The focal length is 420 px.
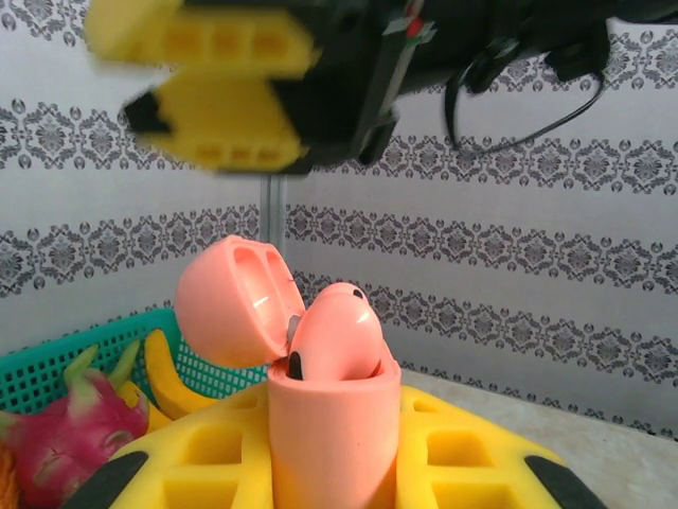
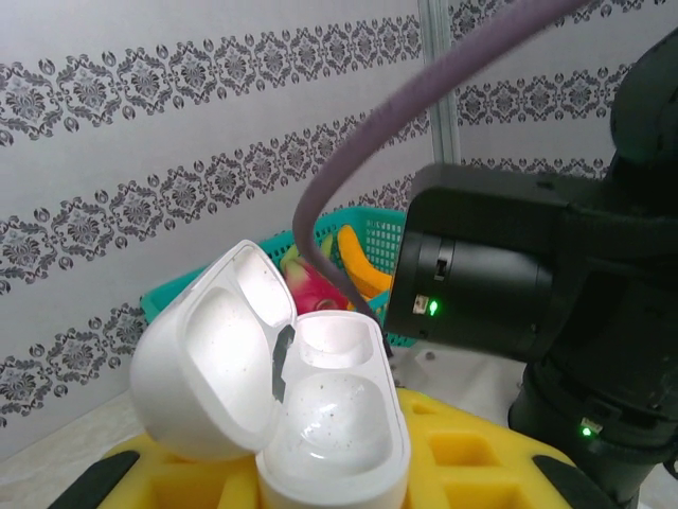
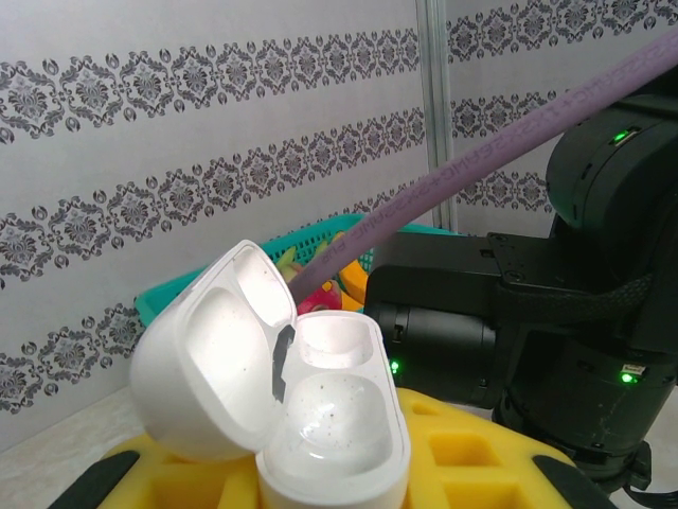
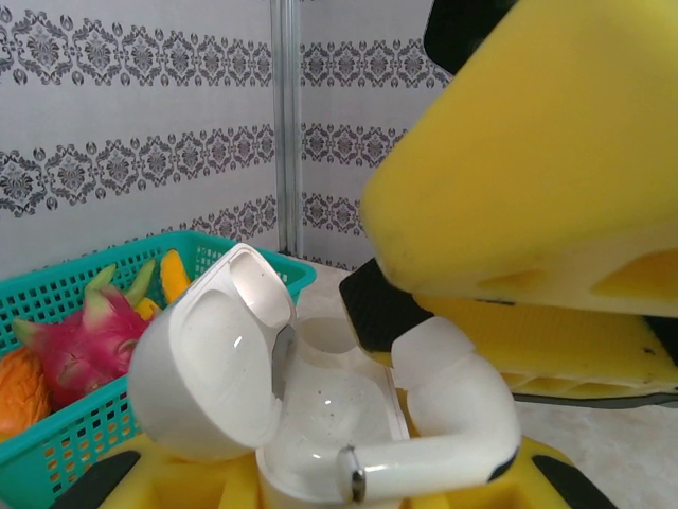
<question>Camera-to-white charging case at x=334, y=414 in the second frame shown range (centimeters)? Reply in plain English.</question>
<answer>6.6 cm, roughly.</answer>
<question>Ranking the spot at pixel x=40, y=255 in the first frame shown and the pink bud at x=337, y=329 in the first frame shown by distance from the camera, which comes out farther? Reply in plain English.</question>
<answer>It's the spot at pixel x=40, y=255 in the first frame shown.</answer>
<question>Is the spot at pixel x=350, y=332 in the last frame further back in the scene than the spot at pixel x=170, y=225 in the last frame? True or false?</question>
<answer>False</answer>
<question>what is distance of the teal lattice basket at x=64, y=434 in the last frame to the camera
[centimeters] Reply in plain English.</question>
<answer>Maybe 27.6 cm.</answer>
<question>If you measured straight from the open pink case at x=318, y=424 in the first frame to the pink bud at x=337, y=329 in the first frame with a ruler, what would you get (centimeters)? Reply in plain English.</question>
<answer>Approximately 1.4 cm.</answer>
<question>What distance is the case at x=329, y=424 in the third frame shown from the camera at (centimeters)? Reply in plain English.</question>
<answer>The camera is 6.5 cm from the case at x=329, y=424 in the third frame shown.</answer>
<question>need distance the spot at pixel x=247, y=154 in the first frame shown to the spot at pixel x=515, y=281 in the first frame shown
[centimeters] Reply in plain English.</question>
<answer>Estimated: 59.1 cm.</answer>
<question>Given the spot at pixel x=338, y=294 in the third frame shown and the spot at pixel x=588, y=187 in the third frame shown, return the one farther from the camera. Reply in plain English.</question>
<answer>That's the spot at pixel x=338, y=294 in the third frame shown.</answer>
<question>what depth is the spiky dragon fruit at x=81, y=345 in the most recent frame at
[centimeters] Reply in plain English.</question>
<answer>About 36.1 cm.</answer>
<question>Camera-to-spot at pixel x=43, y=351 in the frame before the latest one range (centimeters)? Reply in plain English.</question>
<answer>Its depth is about 45.4 cm.</answer>
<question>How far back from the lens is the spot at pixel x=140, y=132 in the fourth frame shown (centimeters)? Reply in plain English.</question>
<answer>About 55.2 cm from the camera.</answer>
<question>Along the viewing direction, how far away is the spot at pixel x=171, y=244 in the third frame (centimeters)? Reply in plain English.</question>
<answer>Roughly 52.6 cm.</answer>
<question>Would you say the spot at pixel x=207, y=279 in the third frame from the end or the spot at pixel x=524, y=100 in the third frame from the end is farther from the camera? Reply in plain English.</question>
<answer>The spot at pixel x=524, y=100 in the third frame from the end, by depth.</answer>
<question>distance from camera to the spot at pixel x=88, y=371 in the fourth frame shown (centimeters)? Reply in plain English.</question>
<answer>Around 35.3 cm.</answer>
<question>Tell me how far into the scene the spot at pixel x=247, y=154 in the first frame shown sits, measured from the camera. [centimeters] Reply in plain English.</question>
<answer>Looks like 16.3 cm.</answer>
